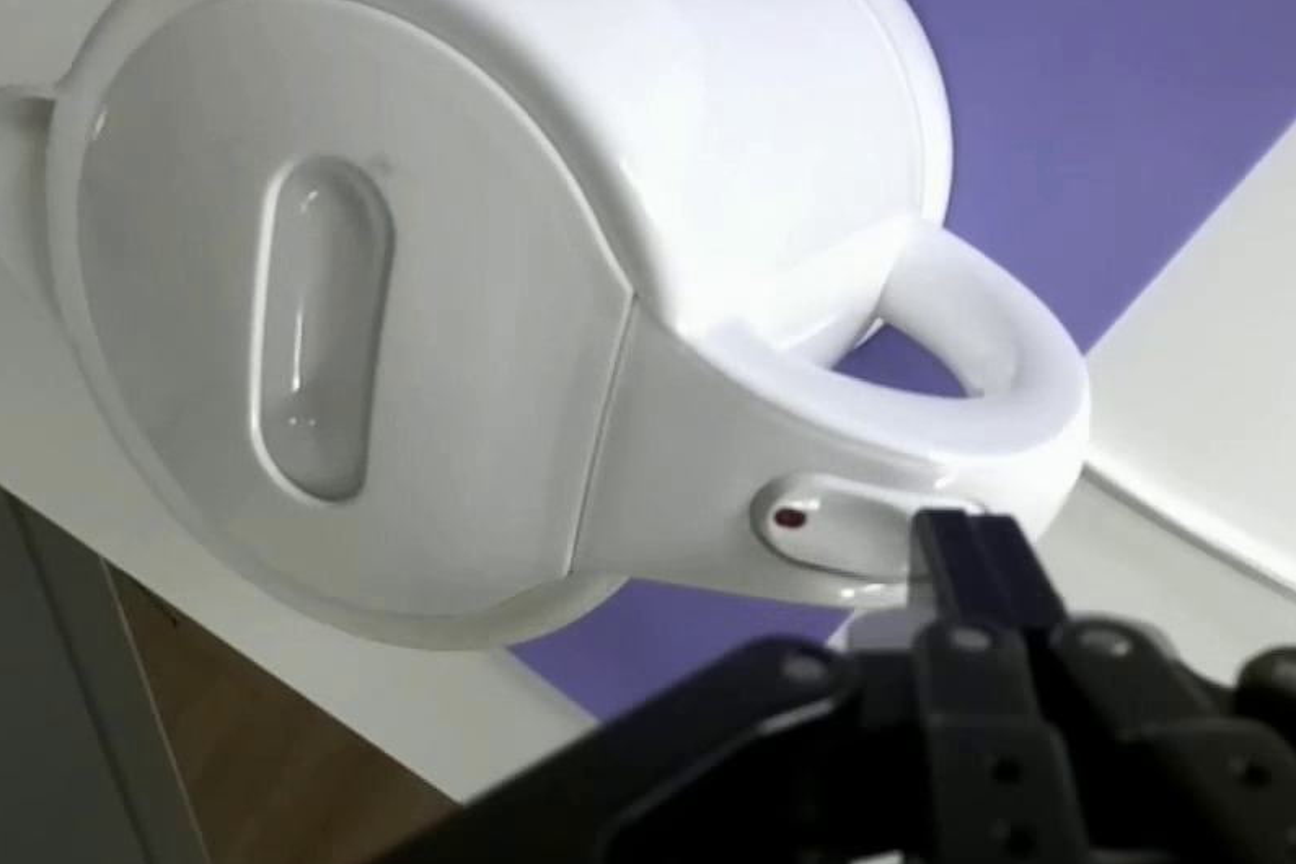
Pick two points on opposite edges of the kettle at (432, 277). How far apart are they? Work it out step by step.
Real span ≈ 19.1 cm
Edge pixels: (57, 317), (939, 224)
Span in pixels = √((939 - 57)² + (317 - 224)²) = 887 px
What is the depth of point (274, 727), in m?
1.712
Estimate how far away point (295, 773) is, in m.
1.735
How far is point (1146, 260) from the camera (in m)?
0.319
